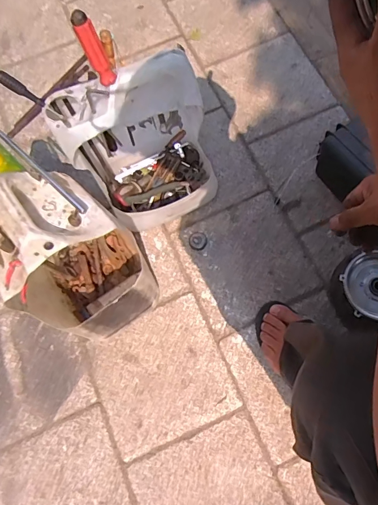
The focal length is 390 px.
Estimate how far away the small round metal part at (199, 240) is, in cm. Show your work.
Endpoints: (197, 231), (198, 251)
Actual size ≈ 4.4 cm
Size in the image = √((198 − 197)² + (251 − 231)²) = 20 px
Distance = focal length × actual size ÷ size in the image = 390 × 4.4 ÷ 20 = 85.8 cm
